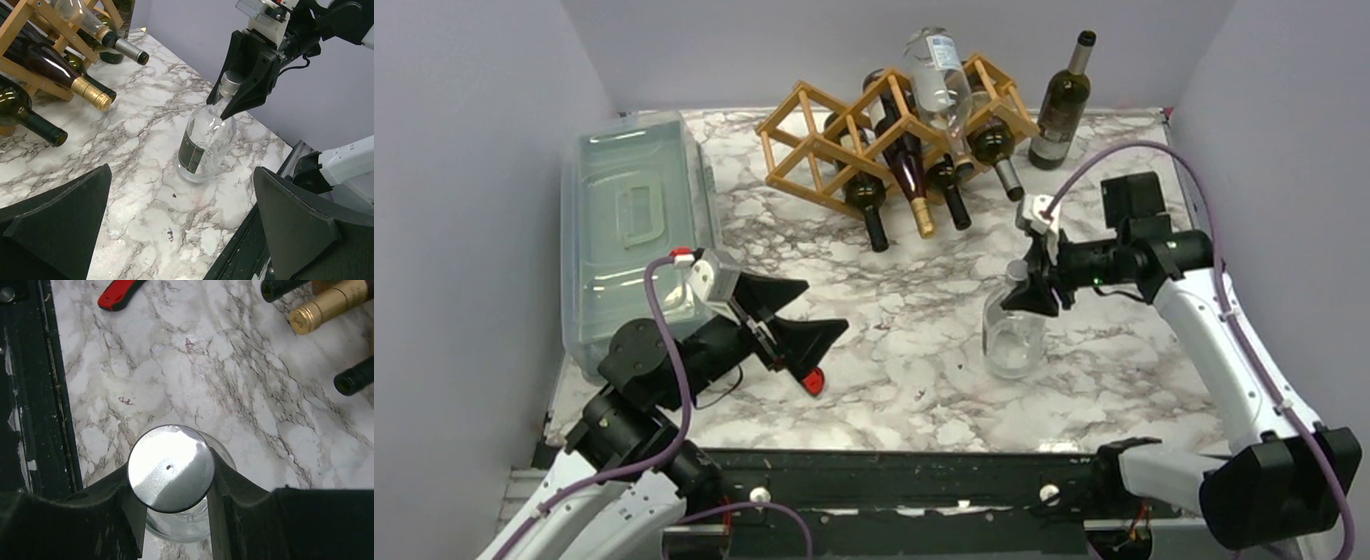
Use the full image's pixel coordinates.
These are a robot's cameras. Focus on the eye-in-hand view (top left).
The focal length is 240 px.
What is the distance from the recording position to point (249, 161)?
2.164ft

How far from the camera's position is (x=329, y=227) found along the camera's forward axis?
6.7cm

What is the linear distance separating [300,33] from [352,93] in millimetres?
425

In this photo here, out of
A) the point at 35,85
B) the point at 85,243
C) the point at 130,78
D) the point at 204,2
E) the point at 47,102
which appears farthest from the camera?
the point at 204,2

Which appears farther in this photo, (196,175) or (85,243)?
(196,175)

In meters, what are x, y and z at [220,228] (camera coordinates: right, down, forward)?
(0.067, 0.178, 0.488)

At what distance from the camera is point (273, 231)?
0.115m

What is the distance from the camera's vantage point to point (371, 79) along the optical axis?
628 mm

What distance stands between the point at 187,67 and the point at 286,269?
85.2 cm

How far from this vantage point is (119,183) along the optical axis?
1.555ft

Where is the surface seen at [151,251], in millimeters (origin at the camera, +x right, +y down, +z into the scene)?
(-60, 188, 409)

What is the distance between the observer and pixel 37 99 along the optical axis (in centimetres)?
53.7

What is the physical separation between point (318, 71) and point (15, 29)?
2.360ft

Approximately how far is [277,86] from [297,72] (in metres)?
0.075

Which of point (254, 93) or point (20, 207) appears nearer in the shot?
point (20, 207)

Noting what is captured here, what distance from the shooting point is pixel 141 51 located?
51.0 cm

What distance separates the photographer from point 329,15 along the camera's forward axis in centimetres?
33.1
